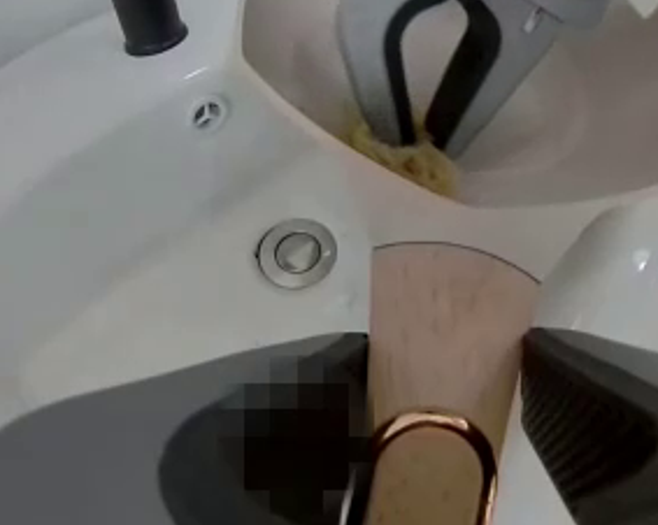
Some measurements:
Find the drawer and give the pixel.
I can't see the drawer here.
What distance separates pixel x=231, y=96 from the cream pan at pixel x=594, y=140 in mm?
257mm.
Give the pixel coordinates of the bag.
I don't see the bag anywhere in the frame.
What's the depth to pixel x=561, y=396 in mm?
71mm.
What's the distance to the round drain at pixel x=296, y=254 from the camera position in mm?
283mm.
